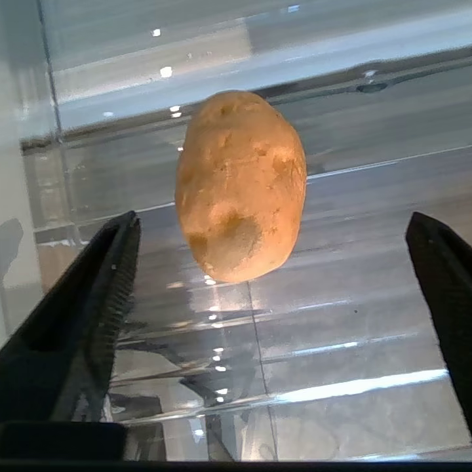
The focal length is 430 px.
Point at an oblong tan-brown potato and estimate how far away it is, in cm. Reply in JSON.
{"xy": [240, 187], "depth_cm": 17.9}
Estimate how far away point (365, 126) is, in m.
0.291
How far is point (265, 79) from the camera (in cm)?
28.7
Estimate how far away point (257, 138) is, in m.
0.180
